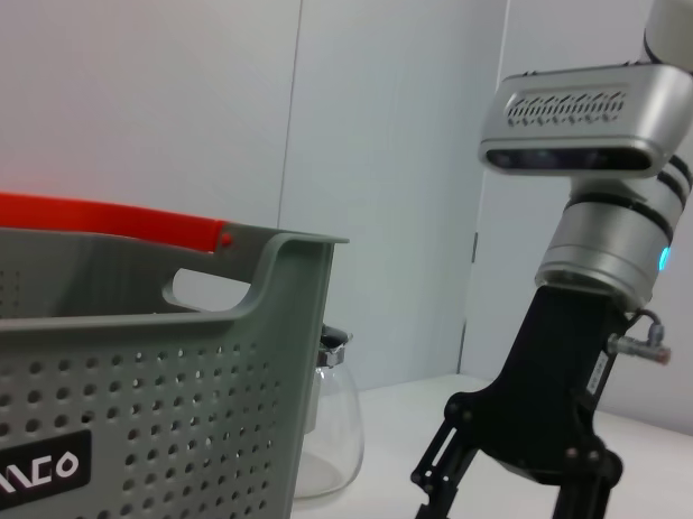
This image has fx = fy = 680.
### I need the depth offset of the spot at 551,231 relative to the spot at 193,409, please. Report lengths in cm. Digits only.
62.4

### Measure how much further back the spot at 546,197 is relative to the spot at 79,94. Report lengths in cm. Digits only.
41.2

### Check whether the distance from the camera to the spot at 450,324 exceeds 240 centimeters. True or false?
False.

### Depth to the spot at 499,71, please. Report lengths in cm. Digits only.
96.5

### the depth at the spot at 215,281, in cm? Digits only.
65.0

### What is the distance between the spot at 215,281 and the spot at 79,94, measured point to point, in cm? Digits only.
21.3

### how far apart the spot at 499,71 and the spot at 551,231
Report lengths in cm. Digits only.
23.9

